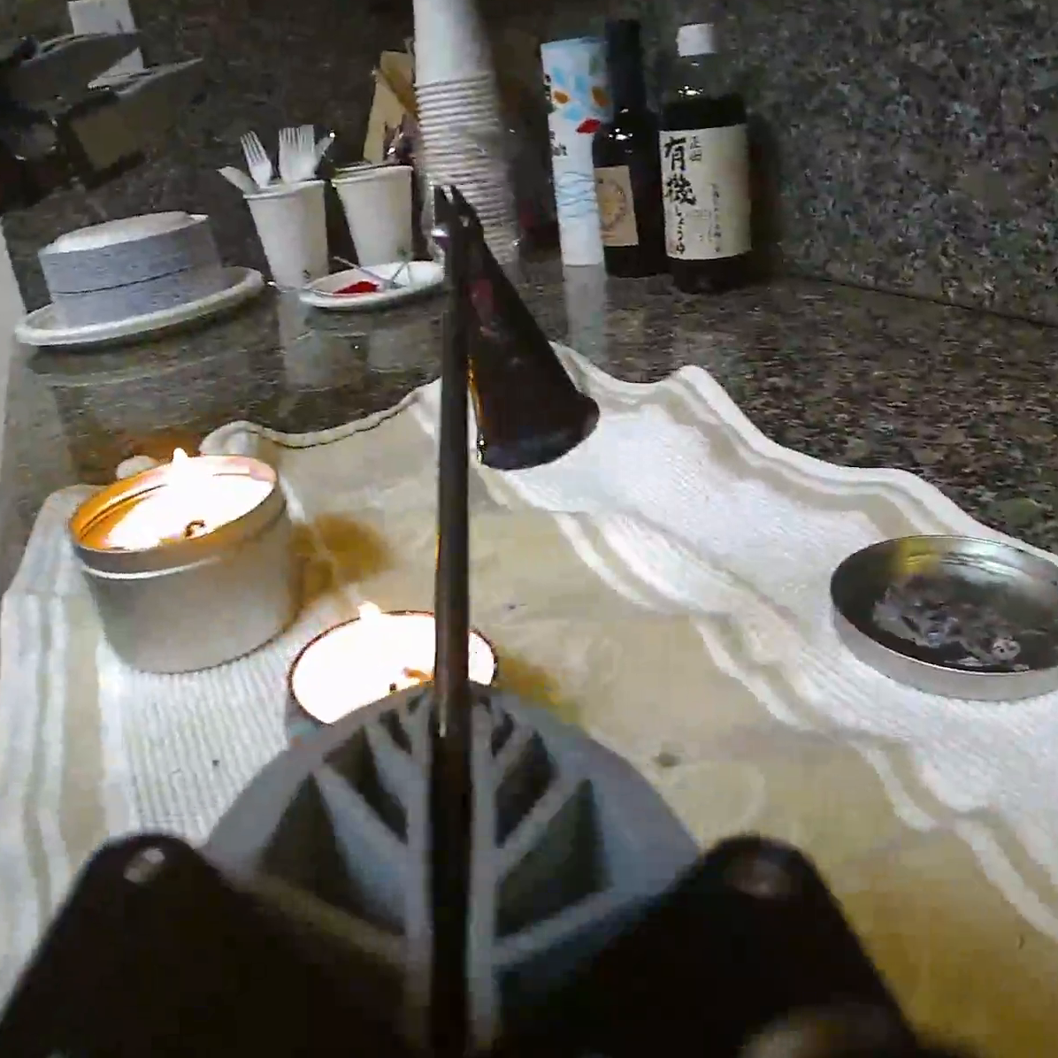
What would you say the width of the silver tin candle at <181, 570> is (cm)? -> 7.6 cm.
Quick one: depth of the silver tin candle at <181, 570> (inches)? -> 11.4 in.
